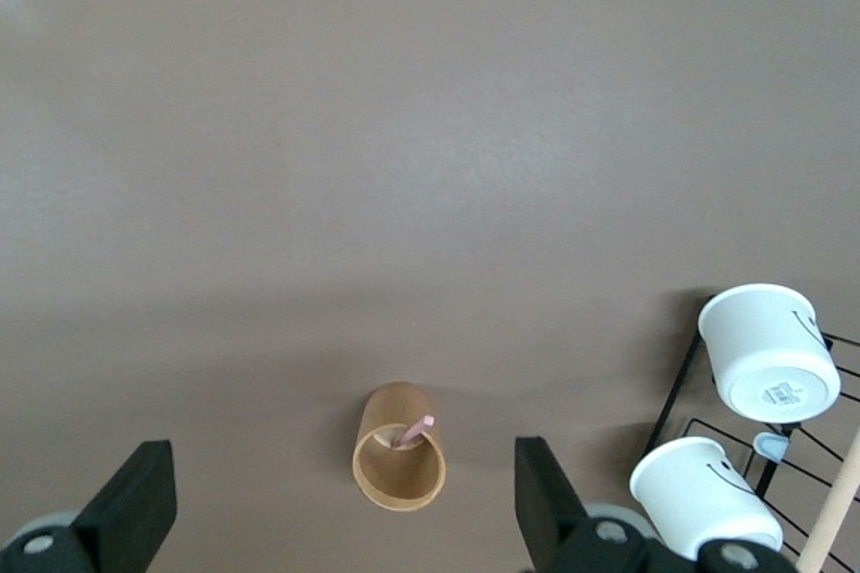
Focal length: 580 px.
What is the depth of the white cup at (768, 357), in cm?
48.7
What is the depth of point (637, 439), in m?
0.627
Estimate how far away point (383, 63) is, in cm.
61.0
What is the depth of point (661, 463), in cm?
52.6
